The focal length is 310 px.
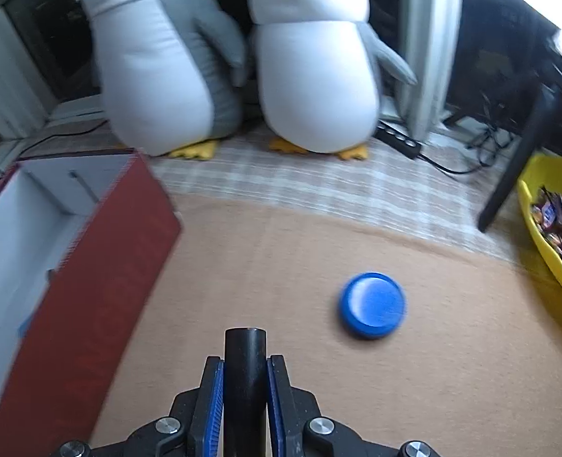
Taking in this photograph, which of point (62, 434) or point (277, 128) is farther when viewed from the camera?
point (277, 128)

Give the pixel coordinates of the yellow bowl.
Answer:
[548,246]

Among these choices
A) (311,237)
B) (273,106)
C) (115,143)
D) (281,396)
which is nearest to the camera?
(281,396)

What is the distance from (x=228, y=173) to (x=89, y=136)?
0.969 feet

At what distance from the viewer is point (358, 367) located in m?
0.204

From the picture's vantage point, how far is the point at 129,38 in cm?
24.5

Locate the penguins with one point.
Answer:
(314,58)

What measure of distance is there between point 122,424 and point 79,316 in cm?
9.5

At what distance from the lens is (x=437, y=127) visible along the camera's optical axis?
34.4cm

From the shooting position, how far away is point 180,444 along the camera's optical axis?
0.063m

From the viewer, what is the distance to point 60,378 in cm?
14.9

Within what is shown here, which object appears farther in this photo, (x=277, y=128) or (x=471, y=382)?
(x=277, y=128)

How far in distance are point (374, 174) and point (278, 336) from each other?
0.193 metres

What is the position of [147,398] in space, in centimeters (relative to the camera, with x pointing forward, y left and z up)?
(19.6, 10.0, -12.7)

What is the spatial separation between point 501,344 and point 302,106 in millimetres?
269

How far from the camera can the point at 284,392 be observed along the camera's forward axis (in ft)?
0.291

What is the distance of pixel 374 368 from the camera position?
202 mm

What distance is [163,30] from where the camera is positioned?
24.8 cm

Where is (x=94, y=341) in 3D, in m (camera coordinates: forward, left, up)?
(0.183, 0.132, -0.077)
